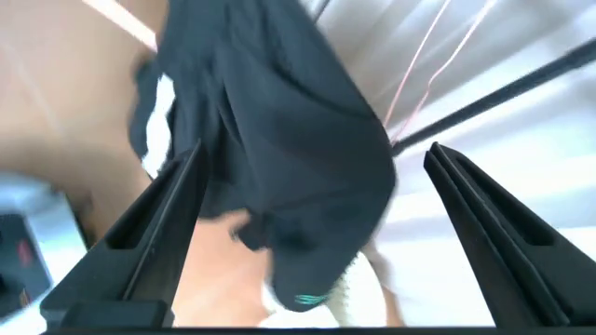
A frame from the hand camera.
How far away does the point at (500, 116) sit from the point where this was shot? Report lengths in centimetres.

67.2 centimeters

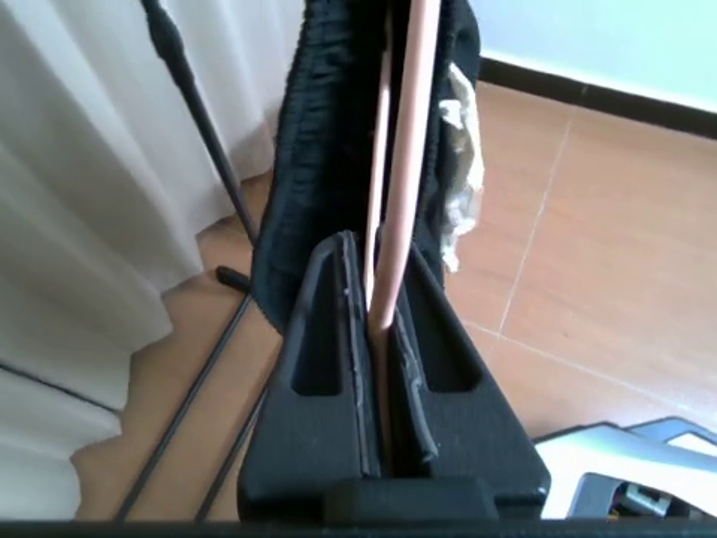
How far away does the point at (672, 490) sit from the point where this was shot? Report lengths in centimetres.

81.3 centimeters

